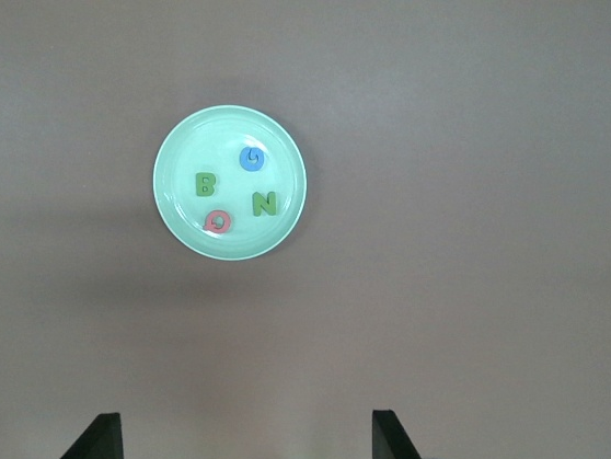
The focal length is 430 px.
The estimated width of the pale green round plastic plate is 19.8 cm.
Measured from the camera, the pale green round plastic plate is 56.2 cm away.
